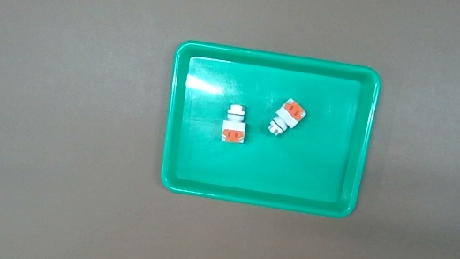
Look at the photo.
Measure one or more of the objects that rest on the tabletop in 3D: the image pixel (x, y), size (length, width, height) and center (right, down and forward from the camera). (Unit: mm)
green plastic tray: [315, 167], [334, 252, 23], [63, 4, 583] mm

